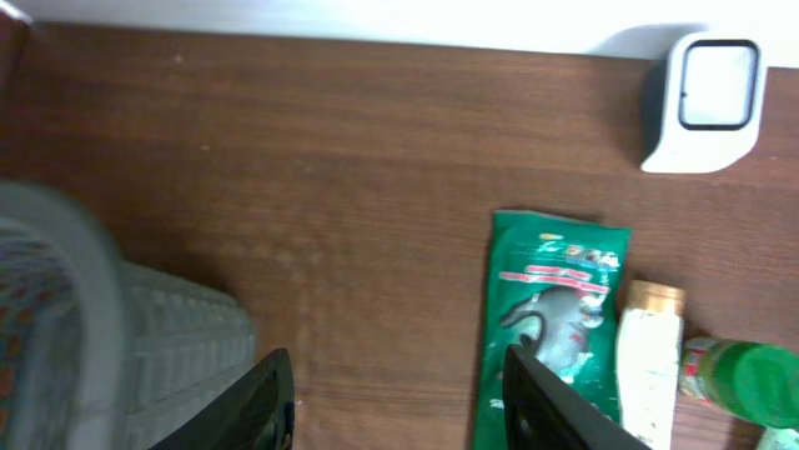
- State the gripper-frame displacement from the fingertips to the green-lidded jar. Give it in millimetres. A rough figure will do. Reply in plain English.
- Approximately 282 mm right, 185 mm down and 174 mm forward.
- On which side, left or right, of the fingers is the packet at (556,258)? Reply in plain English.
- I'd say right.
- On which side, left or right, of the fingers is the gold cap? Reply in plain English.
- Pretty sure it's right.
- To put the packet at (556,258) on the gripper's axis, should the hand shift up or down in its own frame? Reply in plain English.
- In gripper coordinates, the vertical direction toward the packet at (556,258) is down.
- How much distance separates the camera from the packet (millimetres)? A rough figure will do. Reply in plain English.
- The packet sits about 417 mm away.
